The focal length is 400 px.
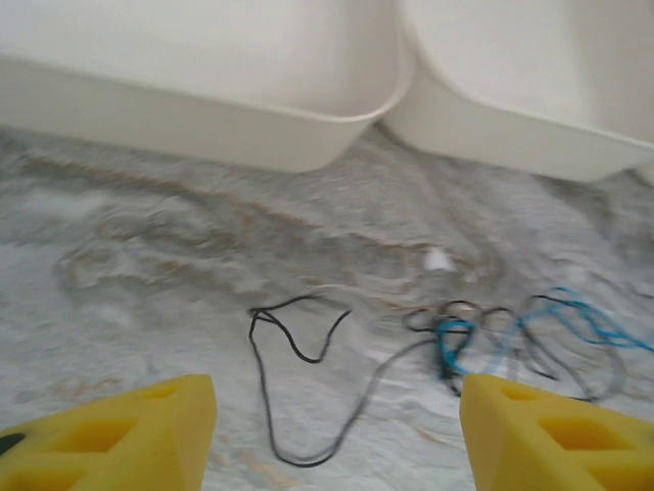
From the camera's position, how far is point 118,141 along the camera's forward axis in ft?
0.687

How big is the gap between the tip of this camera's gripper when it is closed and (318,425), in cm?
14.0

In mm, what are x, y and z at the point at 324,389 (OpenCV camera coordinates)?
(-4, 80, 225)

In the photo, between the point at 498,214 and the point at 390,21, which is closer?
the point at 390,21

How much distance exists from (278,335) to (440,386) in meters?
0.108

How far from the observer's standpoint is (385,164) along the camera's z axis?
0.288 meters

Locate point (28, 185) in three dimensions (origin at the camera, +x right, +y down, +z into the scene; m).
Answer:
(-0.156, -0.031, 0.204)

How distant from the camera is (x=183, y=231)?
0.224 metres

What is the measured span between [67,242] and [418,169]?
0.745ft

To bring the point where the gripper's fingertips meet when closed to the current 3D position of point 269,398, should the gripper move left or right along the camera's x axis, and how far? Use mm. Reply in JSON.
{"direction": "left", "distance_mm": 35}

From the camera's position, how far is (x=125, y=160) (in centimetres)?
22.5

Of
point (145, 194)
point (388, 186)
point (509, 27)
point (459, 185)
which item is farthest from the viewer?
point (509, 27)

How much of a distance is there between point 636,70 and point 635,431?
398 mm

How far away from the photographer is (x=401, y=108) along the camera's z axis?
10.23 inches

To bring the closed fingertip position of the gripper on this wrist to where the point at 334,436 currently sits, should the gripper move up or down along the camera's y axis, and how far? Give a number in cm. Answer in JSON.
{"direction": "down", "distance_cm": 6.9}

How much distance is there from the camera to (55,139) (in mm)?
215

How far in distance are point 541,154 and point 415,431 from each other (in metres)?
0.211

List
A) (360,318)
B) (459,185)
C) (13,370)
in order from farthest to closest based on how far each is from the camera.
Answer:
(459,185)
(360,318)
(13,370)

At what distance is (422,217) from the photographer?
285 millimetres

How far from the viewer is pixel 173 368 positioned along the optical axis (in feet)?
0.662

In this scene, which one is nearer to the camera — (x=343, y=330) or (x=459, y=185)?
(x=343, y=330)

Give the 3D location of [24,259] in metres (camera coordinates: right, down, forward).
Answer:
(-0.150, 0.006, 0.193)

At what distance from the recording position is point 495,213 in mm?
311

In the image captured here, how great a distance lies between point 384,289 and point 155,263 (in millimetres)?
136

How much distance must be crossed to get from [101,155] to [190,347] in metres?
0.117

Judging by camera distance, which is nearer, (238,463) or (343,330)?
(238,463)

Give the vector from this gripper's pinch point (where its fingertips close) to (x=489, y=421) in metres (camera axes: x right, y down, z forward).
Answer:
(0.030, 0.000, -0.015)
